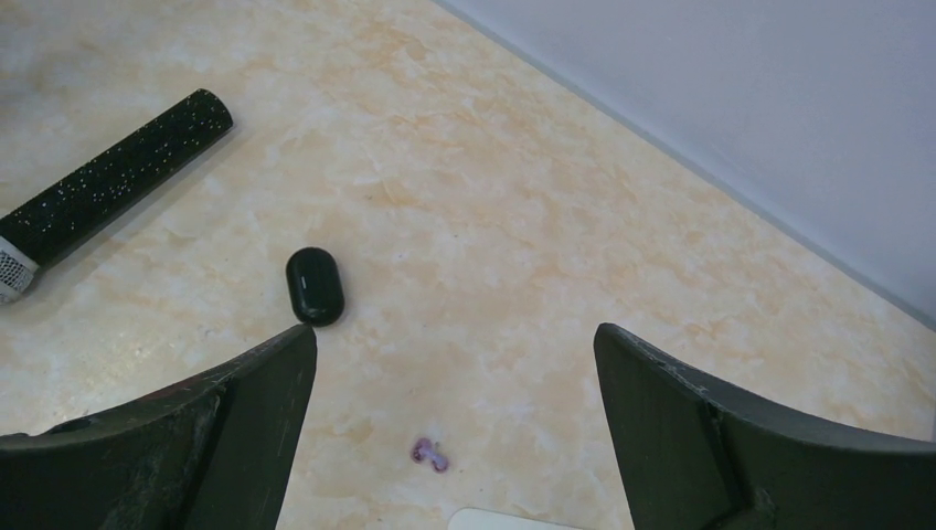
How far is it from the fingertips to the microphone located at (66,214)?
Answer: around 35.1 centimeters
